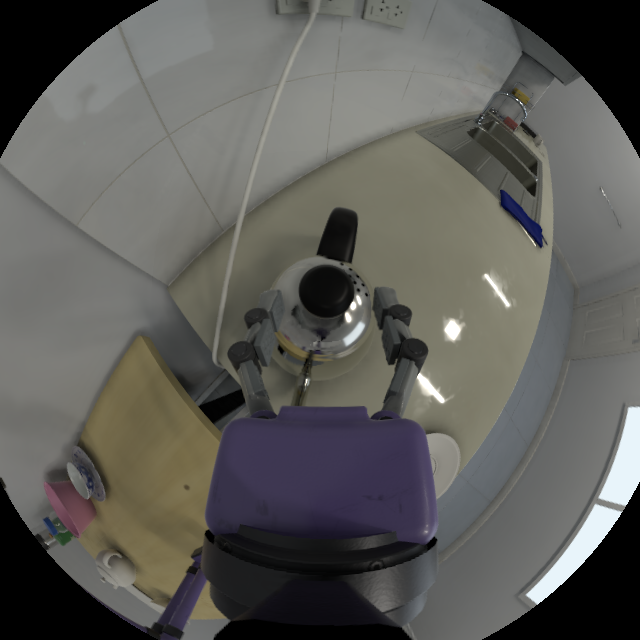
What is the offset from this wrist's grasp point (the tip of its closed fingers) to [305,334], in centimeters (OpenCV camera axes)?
(-1.5, 1.8, 2.5)

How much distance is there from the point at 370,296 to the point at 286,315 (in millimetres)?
68

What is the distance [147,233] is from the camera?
199 mm

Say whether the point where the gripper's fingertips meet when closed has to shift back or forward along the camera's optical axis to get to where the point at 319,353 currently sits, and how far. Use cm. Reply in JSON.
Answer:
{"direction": "forward", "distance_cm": 3.1}

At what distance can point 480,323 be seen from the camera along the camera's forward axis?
1.054 ft

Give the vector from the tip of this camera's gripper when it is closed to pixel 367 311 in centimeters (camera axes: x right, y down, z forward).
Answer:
(3.2, 0.1, 3.3)

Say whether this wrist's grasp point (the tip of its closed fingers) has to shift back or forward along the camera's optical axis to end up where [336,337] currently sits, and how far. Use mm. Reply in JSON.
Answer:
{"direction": "forward", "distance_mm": 26}

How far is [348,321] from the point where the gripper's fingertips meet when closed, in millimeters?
31

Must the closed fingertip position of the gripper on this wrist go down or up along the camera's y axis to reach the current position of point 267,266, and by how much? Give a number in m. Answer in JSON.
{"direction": "up", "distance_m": 0.074}

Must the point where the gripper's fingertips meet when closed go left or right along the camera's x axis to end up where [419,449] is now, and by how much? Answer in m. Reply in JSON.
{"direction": "right", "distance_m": 0.022}

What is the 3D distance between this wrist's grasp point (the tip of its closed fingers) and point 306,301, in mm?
14

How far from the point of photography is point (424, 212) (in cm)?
35.7

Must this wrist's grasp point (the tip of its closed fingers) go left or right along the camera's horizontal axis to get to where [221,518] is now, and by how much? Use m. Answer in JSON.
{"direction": "left", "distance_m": 0.029}

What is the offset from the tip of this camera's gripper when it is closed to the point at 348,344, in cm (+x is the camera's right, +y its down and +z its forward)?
(1.7, 2.6, 3.1)

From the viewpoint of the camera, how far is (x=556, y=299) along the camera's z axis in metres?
1.358

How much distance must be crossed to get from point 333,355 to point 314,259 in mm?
78

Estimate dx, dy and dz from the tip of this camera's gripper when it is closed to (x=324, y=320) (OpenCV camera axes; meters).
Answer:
(-0.002, 0.008, 0.023)

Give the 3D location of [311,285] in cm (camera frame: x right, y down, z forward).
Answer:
(-0.5, -2.1, 13.2)

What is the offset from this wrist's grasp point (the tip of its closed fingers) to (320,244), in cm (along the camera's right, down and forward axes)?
(-0.4, -6.3, 6.3)

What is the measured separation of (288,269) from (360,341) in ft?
0.268
